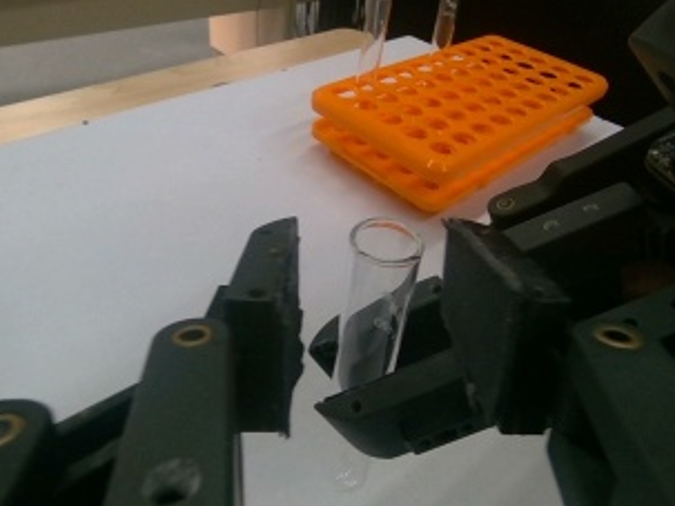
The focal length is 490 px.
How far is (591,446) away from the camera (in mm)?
69

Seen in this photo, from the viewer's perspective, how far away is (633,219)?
0.400ft

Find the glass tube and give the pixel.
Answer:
(375, 295)

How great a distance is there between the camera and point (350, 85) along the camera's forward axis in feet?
1.166

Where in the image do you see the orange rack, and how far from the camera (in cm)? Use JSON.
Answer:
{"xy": [457, 103], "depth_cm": 35.1}

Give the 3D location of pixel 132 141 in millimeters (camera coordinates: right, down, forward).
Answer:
(-154, -84, 357)

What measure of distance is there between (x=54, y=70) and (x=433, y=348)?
2.260 meters

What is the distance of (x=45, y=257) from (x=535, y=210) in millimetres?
253

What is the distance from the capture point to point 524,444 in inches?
8.48

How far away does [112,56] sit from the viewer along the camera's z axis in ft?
6.718

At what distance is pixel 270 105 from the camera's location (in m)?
0.421

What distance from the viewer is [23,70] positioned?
6.187 feet

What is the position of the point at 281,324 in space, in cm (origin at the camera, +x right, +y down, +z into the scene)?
(-0.9, 1.2, 7.9)

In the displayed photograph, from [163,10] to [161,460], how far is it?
1.665 m

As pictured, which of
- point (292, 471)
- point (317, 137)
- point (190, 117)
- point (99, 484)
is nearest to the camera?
point (99, 484)

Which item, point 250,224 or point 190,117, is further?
point 190,117

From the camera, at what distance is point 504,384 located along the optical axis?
7.8cm

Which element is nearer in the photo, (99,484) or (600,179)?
(99,484)

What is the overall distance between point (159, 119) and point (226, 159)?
79 millimetres
